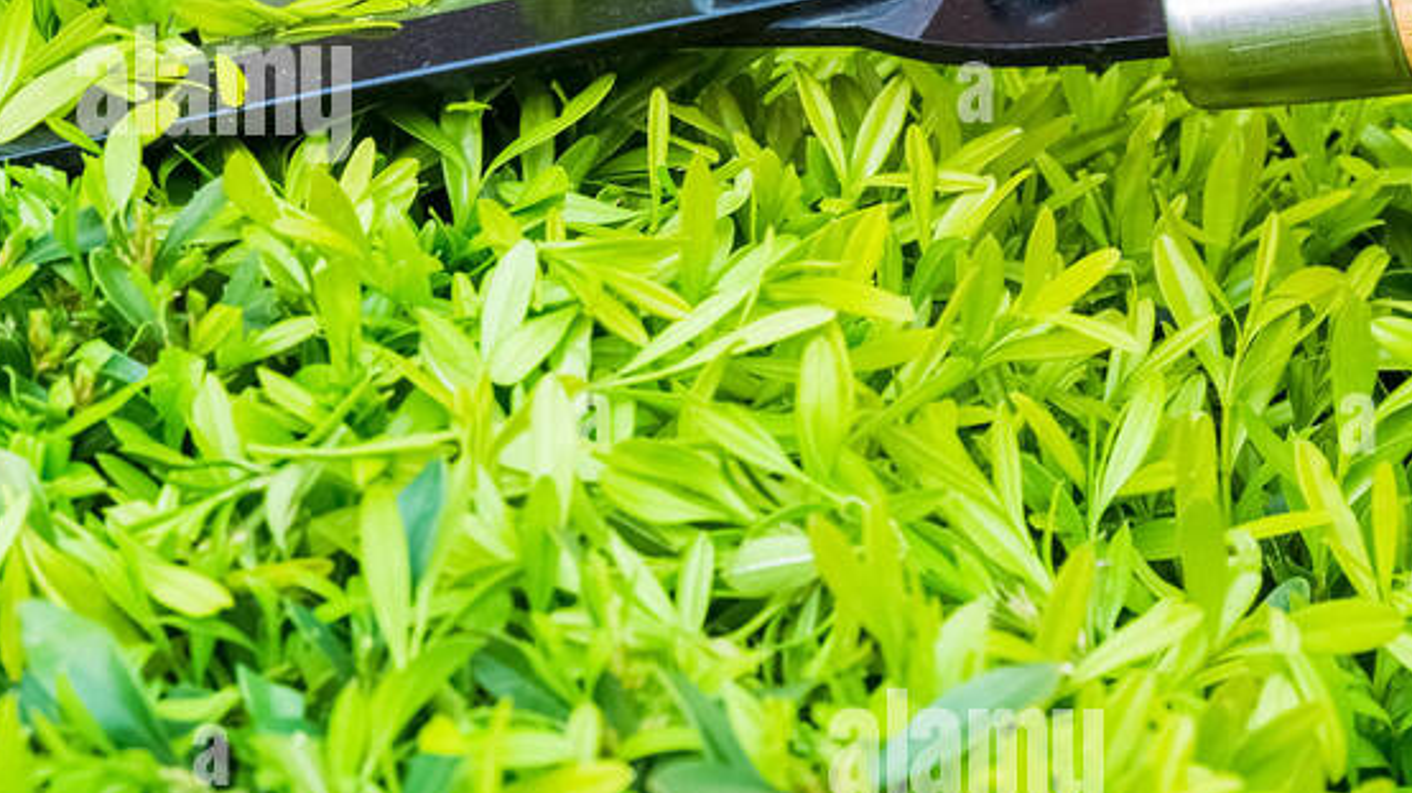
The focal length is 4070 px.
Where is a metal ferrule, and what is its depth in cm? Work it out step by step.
Location: (1283, 8)
Opposite edges: (1163, 11), (1385, 8)
Span in pixels = sqrt((1385 - 1163)^2 + (11 - 8)^2) = 222 px
Physical span: about 3.8 cm
Distance = focal length * physical span / span in pixels = 4070 * 3.8 / 222 = 69.7 cm
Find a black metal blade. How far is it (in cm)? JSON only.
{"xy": [564, 19], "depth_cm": 73.2}
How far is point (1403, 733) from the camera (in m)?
0.651
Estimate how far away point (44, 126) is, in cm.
73.2
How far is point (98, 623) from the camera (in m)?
0.625
